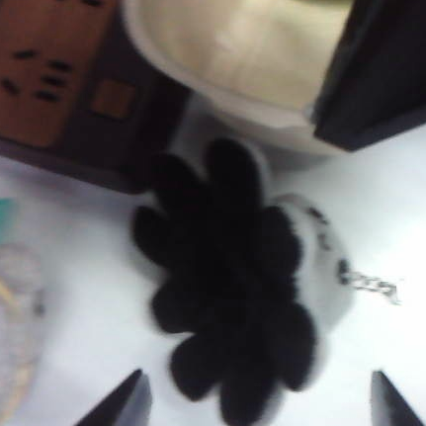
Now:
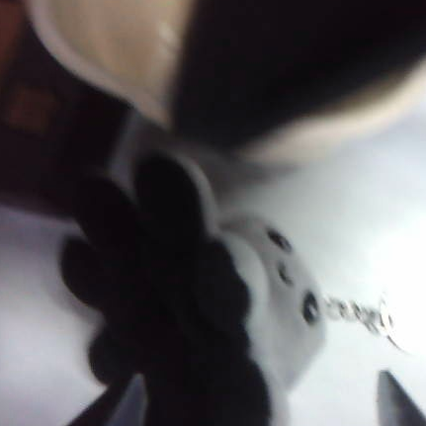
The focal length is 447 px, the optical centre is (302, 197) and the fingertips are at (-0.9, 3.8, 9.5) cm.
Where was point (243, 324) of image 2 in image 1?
[294, 273]
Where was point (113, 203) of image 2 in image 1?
[184, 176]
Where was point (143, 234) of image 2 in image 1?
[209, 202]
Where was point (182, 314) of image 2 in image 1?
[241, 266]
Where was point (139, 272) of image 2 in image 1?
[204, 233]
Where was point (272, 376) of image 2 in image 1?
[317, 315]
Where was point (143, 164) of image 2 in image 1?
[214, 144]
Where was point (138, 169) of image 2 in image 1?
[208, 148]
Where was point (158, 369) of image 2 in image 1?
[214, 313]
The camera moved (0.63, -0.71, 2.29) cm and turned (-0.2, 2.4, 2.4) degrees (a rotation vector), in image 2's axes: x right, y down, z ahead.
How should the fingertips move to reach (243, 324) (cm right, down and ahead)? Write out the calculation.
Same point in image 1: (294, 273)
Lens distortion: small
With the camera's turn undone = (294, 273) rotated by (0.2, -2.4, -2.4) degrees = (278, 272)
Parallax in y = 272 − 324 = -52 px
Pixels from centre = 272 − 197 = 75 px
Depth = (focal length × move down − pixels from centre × move ahead) / parallax = (447 × (-0.71) − 75 × 2.29) / (-52) = (-317.37 − 171.75) / (-52) = -489.12 / (-52) = 9.4 cm
Right of the camera = (x − centre x) × depth / focal length = (243 − 302) × 9.4 / 447 = -1.2 cm
Down from the camera = (y − centre y) × depth / focal length = (324 − 197) × 9.4 / 447 = 2.7 cm
From the fingertips = (right, down, depth) − fingertips = (-1.2, 2.7, 9.4) − (-0.9, 3.8, 9.5) = (-0.3, -1.1, -0.1) cm
Between the fingers? maybe
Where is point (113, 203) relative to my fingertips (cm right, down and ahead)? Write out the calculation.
Same point in image 1: (184, 176)
Lens distortion: small
With the camera's turn undone = (184, 176) rotated by (0.2, -2.4, -2.4) degrees = (163, 180)
Parallax in x = 163 − 113 = 50 px
Pixels from centre = 163 − 302 = -139 px
Depth = (focal length × move right − pixels from centre × move ahead) / parallax = (447 × 0.63 − (-139) × 2.29) / 50 = (281.61 − (-318.31)) / 50 = 599.92 / 50 = 12.0 cm
Right of the camera = (x − centre x) × depth / focal length = (113 − 302) × 12.0 / 447 = -5.1 cm
Down from the camera = (y − centre y) × depth / focal length = (203 − 197) × 12.0 / 447 = 0.2 cm
From the fingertips = (right, down, depth) − fingertips = (-5.1, 0.2, 12.0) − (-0.9, 3.8, 9.5) = (-4.2, -3.6, 2.5) cm
Between the fingers? no
